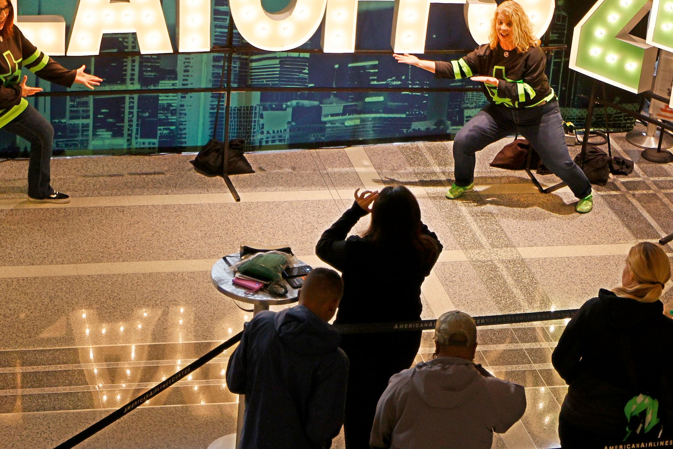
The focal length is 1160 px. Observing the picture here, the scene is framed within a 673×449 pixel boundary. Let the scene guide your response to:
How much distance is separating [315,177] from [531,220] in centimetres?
163

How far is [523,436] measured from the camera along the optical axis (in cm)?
560

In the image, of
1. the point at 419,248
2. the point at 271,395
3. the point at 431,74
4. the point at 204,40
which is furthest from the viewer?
the point at 431,74

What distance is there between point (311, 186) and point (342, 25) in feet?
3.89

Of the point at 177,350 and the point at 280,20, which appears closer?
the point at 177,350

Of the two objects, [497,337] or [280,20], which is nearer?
[497,337]

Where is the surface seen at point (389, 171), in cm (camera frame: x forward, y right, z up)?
(889, 40, 40)

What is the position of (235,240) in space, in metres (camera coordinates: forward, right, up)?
(7.59, -0.66, -0.11)

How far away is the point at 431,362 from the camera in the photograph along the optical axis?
3.96 m

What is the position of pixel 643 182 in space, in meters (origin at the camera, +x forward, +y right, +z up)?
(8.99, 2.33, 0.32)

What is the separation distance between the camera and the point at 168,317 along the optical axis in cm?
666

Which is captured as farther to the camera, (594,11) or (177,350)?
(594,11)

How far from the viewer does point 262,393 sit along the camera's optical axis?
13.2ft

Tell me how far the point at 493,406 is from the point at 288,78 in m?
5.52

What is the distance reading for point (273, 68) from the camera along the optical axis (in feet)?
29.7

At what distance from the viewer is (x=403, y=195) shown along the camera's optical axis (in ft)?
15.3

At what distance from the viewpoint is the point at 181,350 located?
6.35 m

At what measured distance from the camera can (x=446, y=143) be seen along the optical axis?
956 centimetres

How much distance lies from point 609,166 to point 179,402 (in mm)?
4567

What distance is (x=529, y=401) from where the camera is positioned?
5.82 metres

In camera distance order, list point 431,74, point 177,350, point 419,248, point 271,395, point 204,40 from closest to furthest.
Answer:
point 271,395 < point 419,248 < point 177,350 < point 204,40 < point 431,74

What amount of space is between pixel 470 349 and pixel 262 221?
13.3ft

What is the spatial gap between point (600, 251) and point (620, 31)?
166cm
